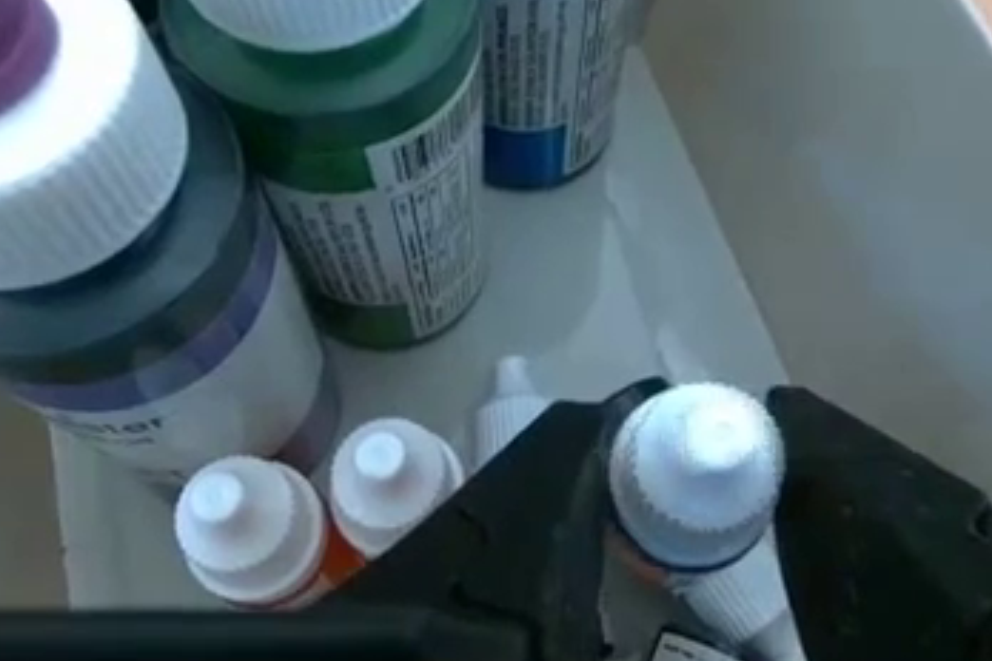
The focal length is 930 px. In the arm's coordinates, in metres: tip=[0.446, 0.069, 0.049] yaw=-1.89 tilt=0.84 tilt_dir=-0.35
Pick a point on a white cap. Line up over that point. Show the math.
White cap: at (696, 454)
Where the gripper would land: (685, 420)
Gap right in the image ≈ -0.002 m
Gap up in the image ≈ -0.010 m
Image right, in the arm's axes = (cos(yaw), sin(yaw)) = (cos(-1.89), sin(-1.89)) = (-0.314, -0.949)
Image up, in the arm's axes = (-sin(yaw), cos(yaw)) = (0.949, -0.314)
Move = gap right × image right + gap up × image up = -0.002 × (-0.314, -0.949) + (-0.010) × (0.949, -0.314) = (-0.009, 0.005) m
Target = tip + move = (0.446, 0.069) + (-0.009, 0.005) = (0.437, 0.074) m
Length of the move = √((-0.009)² + 0.005²) = 0.010 m
Lined up already (within 0.02 m)? 0.010 < 0.02, so yes
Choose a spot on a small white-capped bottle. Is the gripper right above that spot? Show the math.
Small white-capped bottle: at (736, 599)
Where the gripper would land: (685, 420)
Gap right in the image ≈ 0.012 m
Gap up in the image ≈ -0.014 m
Image right, in the arm's axes = (cos(yaw), sin(yaw)) = (cos(-1.89), sin(-1.89)) = (-0.314, -0.949)
Image up, in the arm's axes = (-sin(yaw), cos(yaw)) = (0.949, -0.314)
Move = gap right × image right + gap up × image up = 0.012 × (-0.314, -0.949) + (-0.014) × (0.949, -0.314) = (-0.017, -0.007) m
Target = tip + move = (0.446, 0.069) + (-0.017, -0.007) = (0.429, 0.062) m
Length of the move = √((-0.017)² + (-0.007)²) = 0.018 m
Lined up (within 0.02 m)? 0.018 < 0.02, so yes
